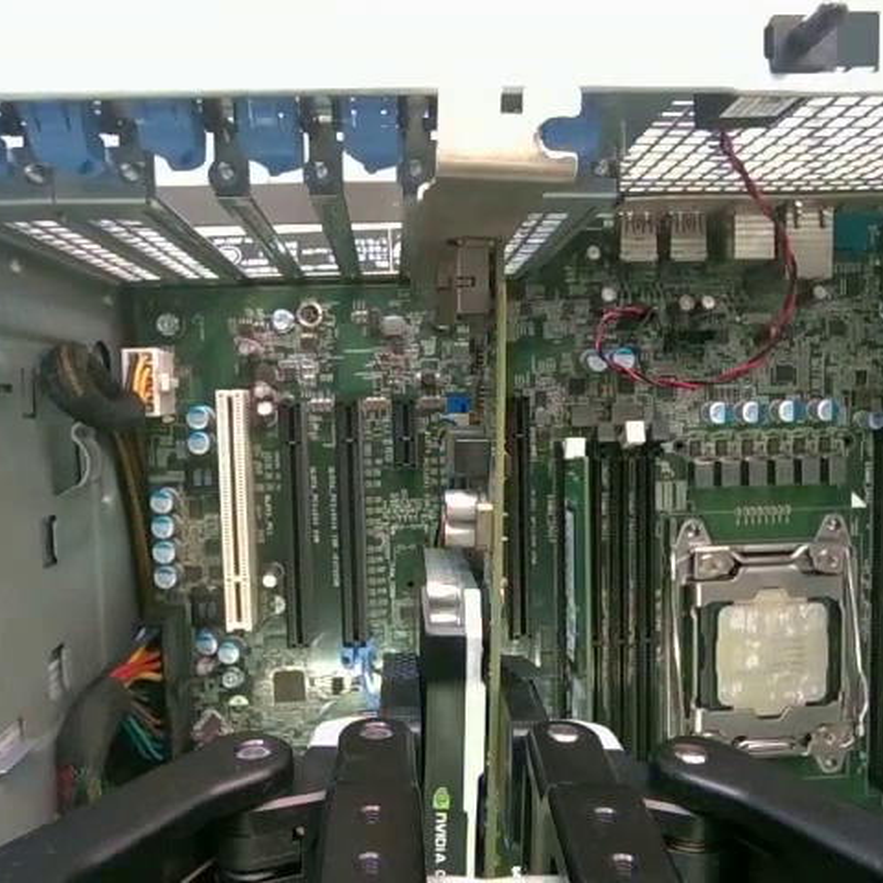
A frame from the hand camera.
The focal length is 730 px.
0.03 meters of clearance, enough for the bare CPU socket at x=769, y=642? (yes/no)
no
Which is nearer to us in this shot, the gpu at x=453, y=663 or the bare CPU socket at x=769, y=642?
the gpu
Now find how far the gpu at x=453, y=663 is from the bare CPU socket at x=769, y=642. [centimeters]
about 19.4 centimeters
